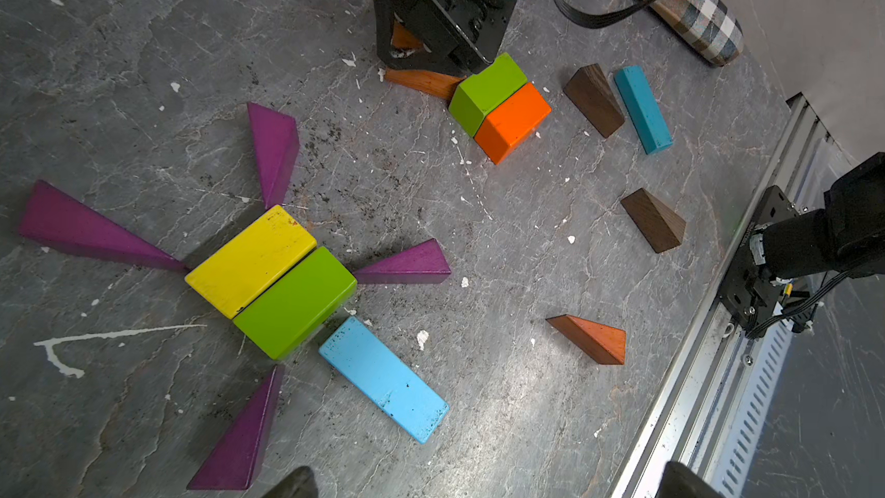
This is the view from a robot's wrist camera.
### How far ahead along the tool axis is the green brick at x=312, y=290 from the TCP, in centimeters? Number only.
11.5

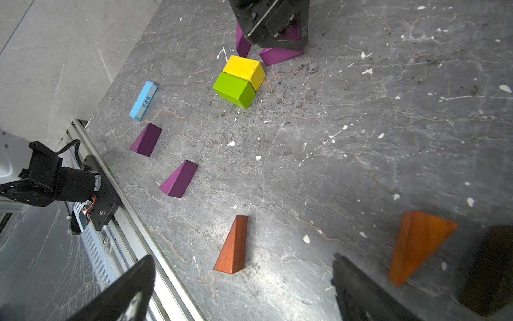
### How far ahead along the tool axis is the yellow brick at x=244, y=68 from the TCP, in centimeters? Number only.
23.6

